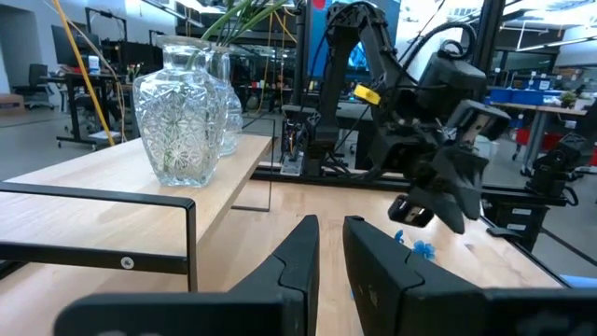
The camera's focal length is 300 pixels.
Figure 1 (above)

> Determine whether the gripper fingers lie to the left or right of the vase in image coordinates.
right
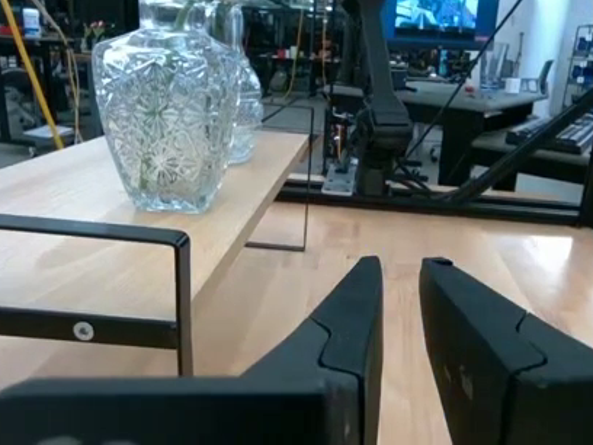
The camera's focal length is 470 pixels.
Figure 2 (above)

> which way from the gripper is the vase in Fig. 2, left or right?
left
